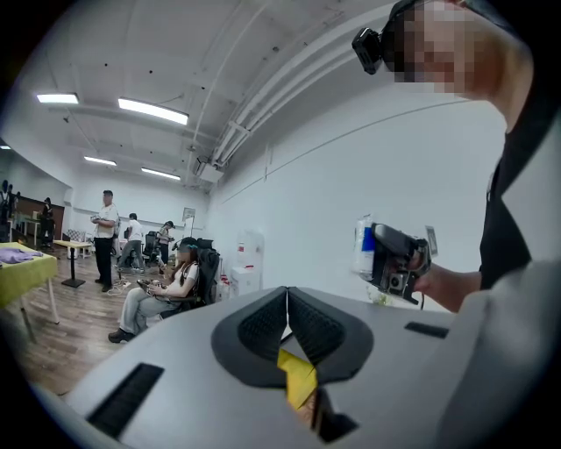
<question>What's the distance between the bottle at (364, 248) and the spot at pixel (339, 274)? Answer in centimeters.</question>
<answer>approx. 87.8 cm</answer>
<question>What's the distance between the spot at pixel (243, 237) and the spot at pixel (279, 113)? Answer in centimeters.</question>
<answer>approx. 220.0 cm</answer>
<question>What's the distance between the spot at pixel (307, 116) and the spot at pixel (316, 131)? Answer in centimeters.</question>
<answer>approx. 39.8 cm</answer>
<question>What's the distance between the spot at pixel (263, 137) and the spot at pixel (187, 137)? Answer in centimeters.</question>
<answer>approx. 198.1 cm</answer>
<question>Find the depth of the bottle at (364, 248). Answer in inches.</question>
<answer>approx. 7.0 in</answer>
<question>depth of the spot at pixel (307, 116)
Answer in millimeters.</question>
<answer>approx. 1428 mm</answer>
